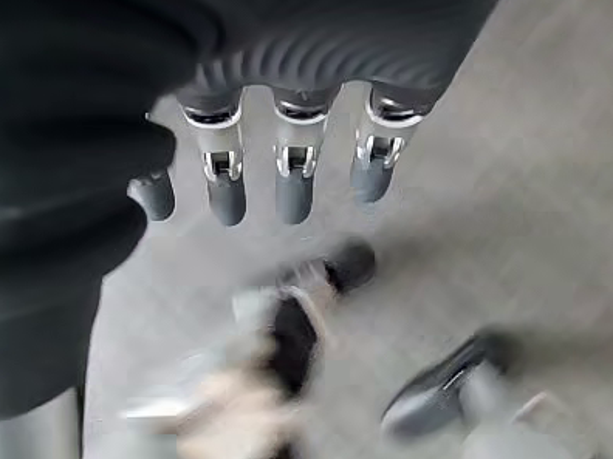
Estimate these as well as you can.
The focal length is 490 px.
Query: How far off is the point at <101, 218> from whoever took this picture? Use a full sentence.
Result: In camera coordinates, the point at <101, 218> has a depth of 0.064 meters.
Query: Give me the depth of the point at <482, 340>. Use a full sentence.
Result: In this image, the depth of the point at <482, 340> is roughly 0.652 meters.
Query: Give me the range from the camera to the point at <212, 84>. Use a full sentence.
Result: The picture puts the point at <212, 84> at a depth of 0.090 meters.
